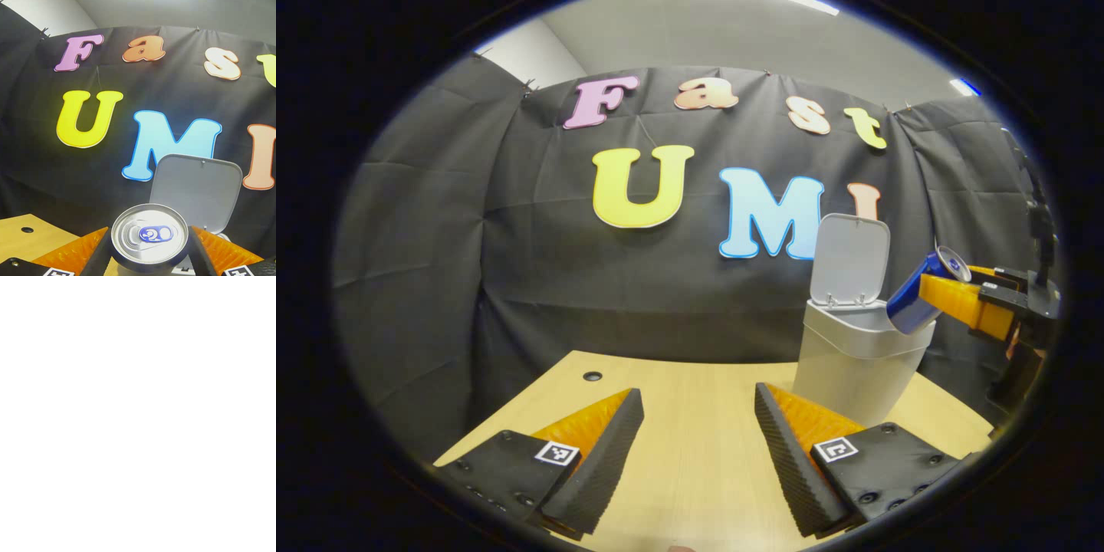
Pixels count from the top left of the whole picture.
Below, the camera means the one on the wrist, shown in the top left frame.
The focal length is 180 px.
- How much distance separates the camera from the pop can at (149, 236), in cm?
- 11.9cm.
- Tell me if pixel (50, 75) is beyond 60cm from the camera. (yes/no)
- Yes.
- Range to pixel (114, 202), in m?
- 0.620m.
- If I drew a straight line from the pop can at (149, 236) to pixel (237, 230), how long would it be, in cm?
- 63.4cm.
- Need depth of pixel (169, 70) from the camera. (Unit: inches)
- 29.0in.
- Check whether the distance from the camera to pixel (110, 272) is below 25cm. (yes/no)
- No.
